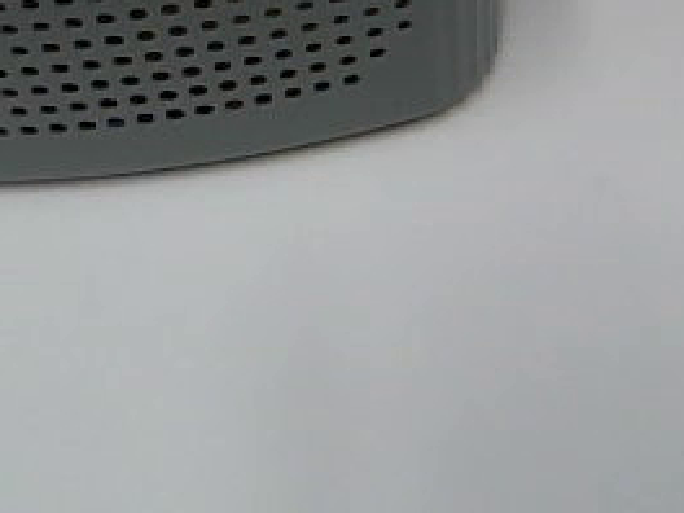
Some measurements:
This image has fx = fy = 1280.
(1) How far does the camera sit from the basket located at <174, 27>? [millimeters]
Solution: around 401 millimeters
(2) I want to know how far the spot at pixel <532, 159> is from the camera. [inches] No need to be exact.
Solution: around 18 inches
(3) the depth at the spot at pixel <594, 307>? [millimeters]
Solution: around 414 millimeters
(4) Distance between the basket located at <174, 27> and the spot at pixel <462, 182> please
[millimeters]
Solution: around 116 millimeters
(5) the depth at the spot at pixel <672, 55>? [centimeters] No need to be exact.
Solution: around 47 centimeters
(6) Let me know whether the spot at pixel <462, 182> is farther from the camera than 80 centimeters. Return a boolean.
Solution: false
